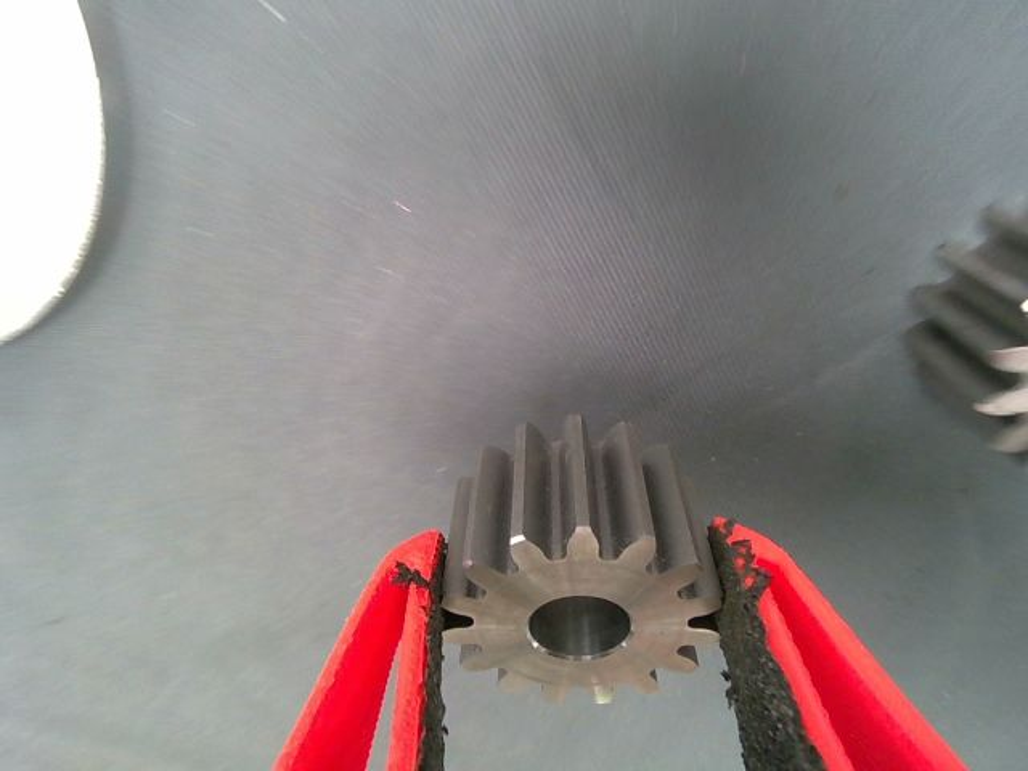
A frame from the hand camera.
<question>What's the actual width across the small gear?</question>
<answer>approximately 37 millimetres</answer>
